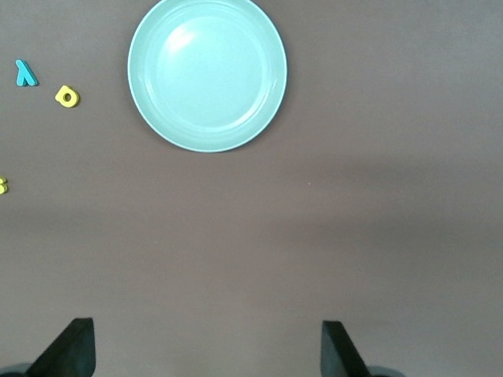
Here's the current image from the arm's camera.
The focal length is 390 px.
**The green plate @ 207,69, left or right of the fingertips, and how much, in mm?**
Left by 25 millimetres

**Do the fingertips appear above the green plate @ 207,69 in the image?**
No

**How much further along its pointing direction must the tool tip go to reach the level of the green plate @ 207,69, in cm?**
35.8 centimetres

